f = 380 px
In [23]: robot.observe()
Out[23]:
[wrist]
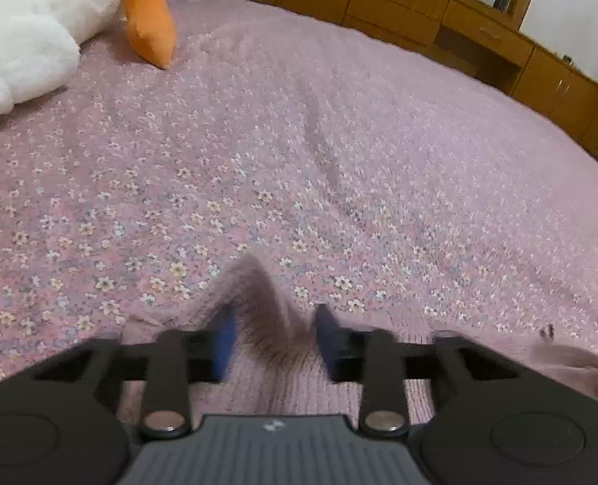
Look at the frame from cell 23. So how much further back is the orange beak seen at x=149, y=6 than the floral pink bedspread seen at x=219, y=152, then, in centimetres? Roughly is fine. ~10cm
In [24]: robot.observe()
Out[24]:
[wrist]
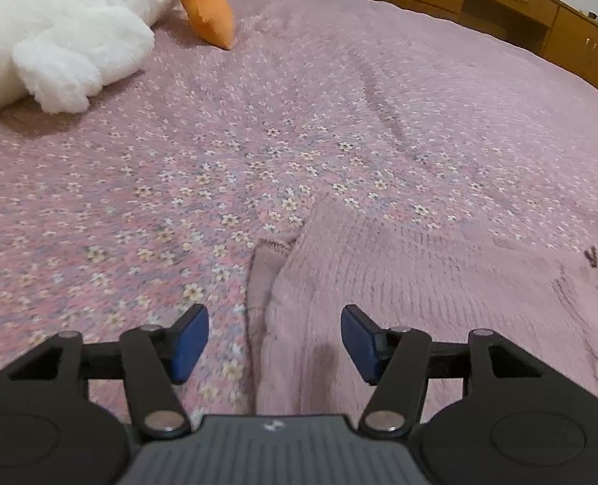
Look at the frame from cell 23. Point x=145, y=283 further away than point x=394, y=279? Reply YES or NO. NO
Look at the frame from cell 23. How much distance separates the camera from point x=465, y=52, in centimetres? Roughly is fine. ~193cm
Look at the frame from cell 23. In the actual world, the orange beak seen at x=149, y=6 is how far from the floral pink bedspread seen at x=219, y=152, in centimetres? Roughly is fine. ~31cm
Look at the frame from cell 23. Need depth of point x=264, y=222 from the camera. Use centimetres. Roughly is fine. ~29cm
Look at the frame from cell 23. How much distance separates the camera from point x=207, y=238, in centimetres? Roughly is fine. ~26cm
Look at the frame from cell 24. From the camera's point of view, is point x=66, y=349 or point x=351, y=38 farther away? point x=351, y=38
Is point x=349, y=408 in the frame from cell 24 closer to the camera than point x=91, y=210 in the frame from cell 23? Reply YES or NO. YES
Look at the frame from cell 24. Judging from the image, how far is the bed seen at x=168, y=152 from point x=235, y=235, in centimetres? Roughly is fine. ~11cm
